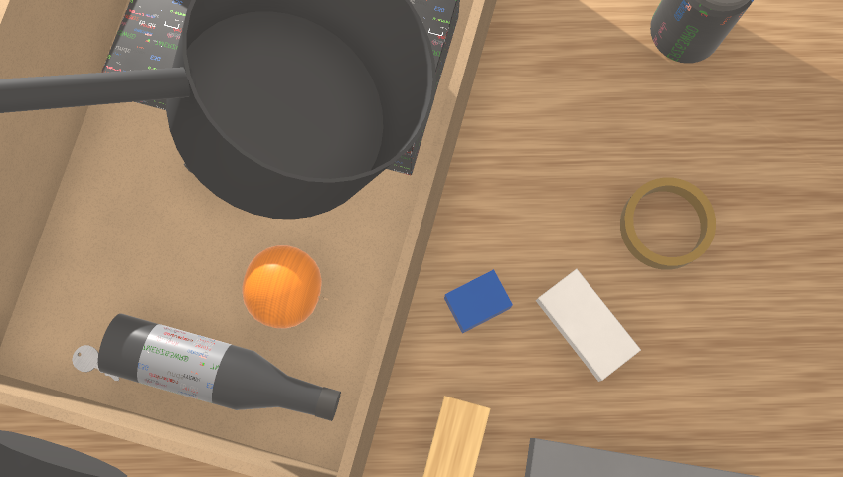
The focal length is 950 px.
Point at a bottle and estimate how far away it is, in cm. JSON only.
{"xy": [206, 370], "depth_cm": 90.3}
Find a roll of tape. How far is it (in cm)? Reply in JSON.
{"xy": [693, 199], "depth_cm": 98.9}
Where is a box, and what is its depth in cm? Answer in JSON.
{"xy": [588, 325], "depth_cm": 95.3}
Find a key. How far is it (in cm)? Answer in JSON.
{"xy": [87, 360], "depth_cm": 96.1}
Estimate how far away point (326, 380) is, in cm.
96.1
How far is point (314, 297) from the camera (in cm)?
92.2
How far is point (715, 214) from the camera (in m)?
1.000
